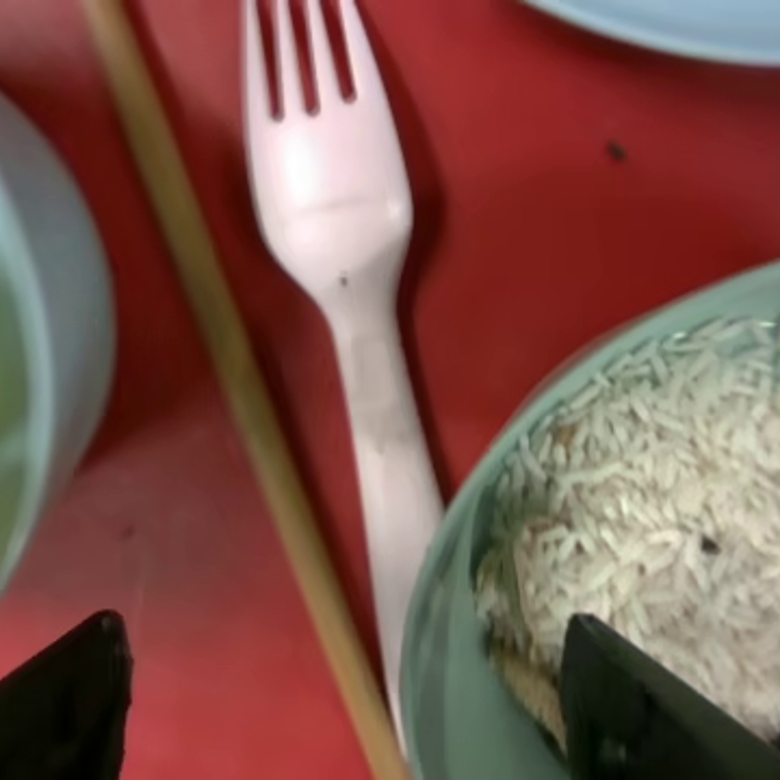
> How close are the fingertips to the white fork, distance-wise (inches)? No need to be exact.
3 inches.
